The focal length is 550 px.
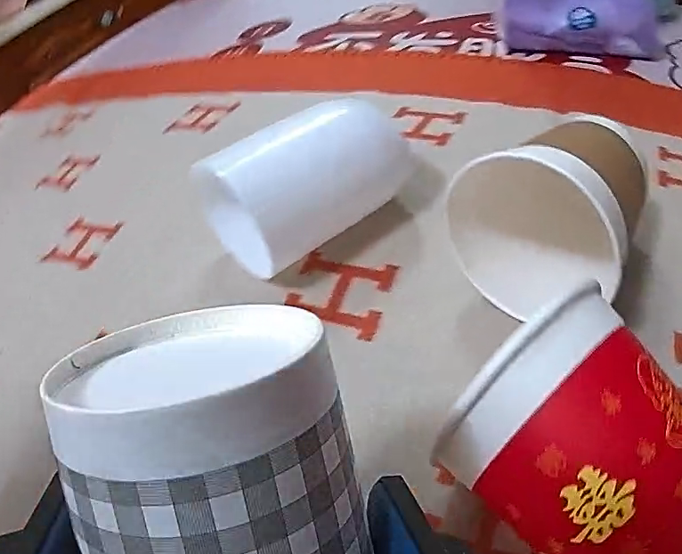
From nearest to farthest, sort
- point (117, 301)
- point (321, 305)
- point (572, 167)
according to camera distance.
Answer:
point (572, 167)
point (321, 305)
point (117, 301)

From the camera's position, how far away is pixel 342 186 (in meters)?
0.248

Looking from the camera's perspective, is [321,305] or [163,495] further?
[321,305]

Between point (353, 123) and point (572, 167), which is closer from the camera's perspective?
point (572, 167)

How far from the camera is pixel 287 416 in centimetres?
8.1

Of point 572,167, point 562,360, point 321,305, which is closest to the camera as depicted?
point 562,360

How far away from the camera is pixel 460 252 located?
0.755 feet

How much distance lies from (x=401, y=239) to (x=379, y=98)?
0.527ft

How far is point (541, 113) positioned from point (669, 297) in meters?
0.170

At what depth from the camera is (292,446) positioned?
81 millimetres

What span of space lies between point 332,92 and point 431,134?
10.7 cm

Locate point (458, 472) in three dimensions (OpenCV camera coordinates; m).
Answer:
(0.033, 0.051, 0.139)

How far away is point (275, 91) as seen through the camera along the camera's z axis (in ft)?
1.405

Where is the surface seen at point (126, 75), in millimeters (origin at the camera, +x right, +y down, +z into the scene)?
(-228, -235, 554)

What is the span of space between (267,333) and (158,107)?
16.33 inches

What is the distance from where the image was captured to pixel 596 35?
0.391 meters

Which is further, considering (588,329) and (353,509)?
(588,329)

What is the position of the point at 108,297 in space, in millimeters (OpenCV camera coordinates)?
(-125, 10, 275)

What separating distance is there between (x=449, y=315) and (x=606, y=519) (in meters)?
0.128

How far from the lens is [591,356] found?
12.4 cm

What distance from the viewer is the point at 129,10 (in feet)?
5.339

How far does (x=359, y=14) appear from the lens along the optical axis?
0.555m
